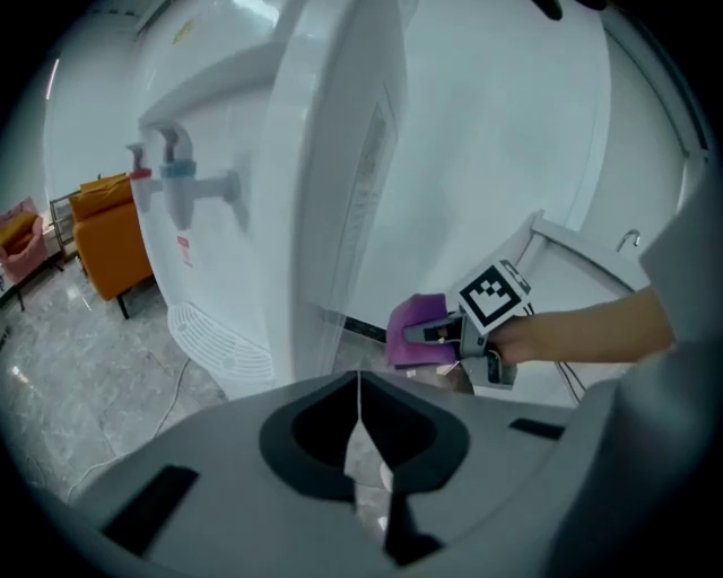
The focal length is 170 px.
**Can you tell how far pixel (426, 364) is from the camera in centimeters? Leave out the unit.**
25.2

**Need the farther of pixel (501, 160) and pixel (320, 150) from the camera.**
pixel (501, 160)

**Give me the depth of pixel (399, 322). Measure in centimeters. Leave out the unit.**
29.7

